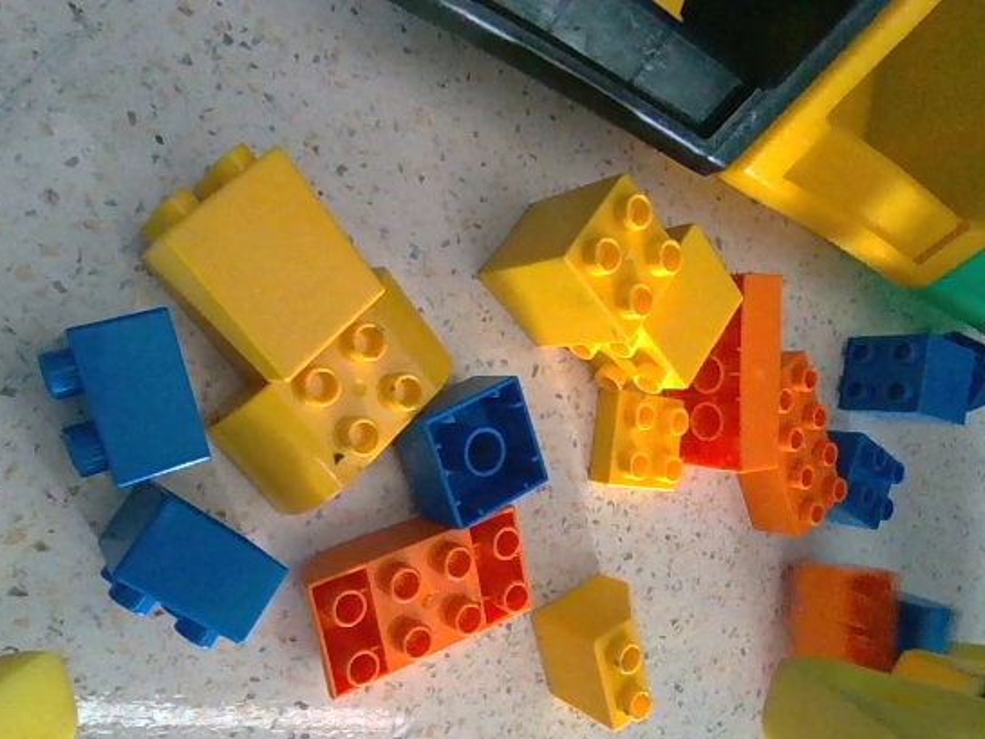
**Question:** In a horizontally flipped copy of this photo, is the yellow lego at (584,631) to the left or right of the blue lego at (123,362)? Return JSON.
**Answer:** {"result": "left"}

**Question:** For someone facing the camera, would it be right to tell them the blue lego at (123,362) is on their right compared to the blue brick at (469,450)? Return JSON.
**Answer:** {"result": "yes"}

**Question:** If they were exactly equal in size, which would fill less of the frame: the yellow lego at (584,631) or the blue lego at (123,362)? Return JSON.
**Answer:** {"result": "the yellow lego"}

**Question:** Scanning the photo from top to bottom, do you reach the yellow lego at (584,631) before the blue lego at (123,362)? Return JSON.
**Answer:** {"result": "no"}

